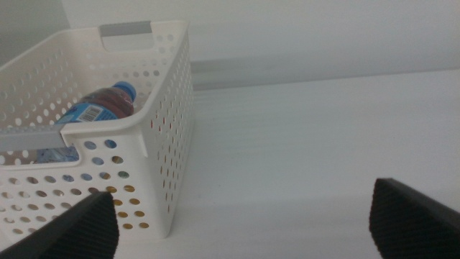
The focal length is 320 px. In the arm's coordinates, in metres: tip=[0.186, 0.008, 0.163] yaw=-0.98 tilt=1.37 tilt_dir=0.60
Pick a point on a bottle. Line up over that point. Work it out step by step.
Bottle: at (97, 108)
Spot straight below the gripper: below the picture
Gap right in the picture ≈ -0.137 m
Gap up in the picture ≈ 0.198 m
Picture right, in the arm's axes = (cos(yaw), sin(yaw)) = (cos(-0.98), sin(-0.98)) = (0.557, -0.830)
Picture up, in the arm's axes = (-sin(yaw), cos(yaw)) = (0.830, 0.557)
Move = gap right · picture right + gap up · picture up = -0.137 · (0.557, -0.830) + 0.198 · (0.830, 0.557) = (0.088, 0.224) m
Goal = tip + move = (0.186, 0.008) + (0.088, 0.224) = (0.274, 0.232) m
Distance to move = √(0.088² + 0.224²) = 0.241 m
Lined up before moving (within 0.02 m)? 0.241 ≥ 0.02, so no
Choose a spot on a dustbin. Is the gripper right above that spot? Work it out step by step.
Dustbin: at (162, 123)
Spot straight below the gripper: below the picture
Gap right in the picture ≈ -0.066 m
Gap up in the picture ≈ 0.155 m
Picture right, in the arm's axes = (cos(yaw), sin(yaw)) = (cos(-0.98), sin(-0.98)) = (0.557, -0.830)
Picture up, in the arm's axes = (-sin(yaw), cos(yaw)) = (0.830, 0.557)
Move = gap right · picture right + gap up · picture up = -0.066 · (0.557, -0.830) + 0.155 · (0.830, 0.557) = (0.092, 0.141) m
Goal = tip + move = (0.186, 0.008) + (0.092, 0.141) = (0.278, 0.149) m
Distance to move = √(0.092² + 0.141²) = 0.168 m
Lined up (within 0.02 m)? 0.168 ≥ 0.02, so no
